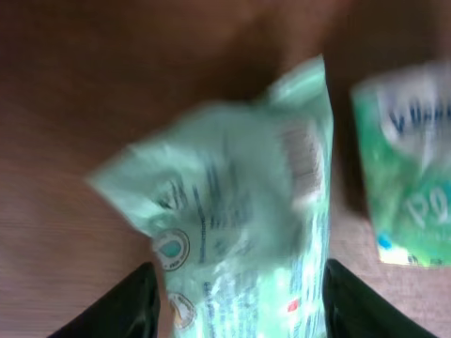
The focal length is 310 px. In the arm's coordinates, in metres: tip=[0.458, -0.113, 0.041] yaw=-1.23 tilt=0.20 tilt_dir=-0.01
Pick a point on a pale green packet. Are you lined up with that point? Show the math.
Pale green packet: at (217, 187)
Where the gripper would land: (238, 277)
Error right in the picture: about -0.006 m
Error up in the picture: about 0.028 m
Picture right, in the arm's axes = (cos(yaw), sin(yaw)) = (cos(-1.23), sin(-1.23)) = (0.334, -0.942)
Picture up, in the arm's axes = (-sin(yaw), cos(yaw)) = (0.942, 0.334)
Move = error right * picture right + error up * picture up = -0.006 * (0.334, -0.942) + 0.028 * (0.942, 0.334) = (0.024, 0.015) m
New position = tip + move = (0.458, -0.113) + (0.024, 0.015) = (0.482, -0.098) m
Distance to move = sqrt(0.024^2 + 0.015^2) = 0.028 m
Lined up (within 0.02 m)? 0.028 >= 0.02, so no
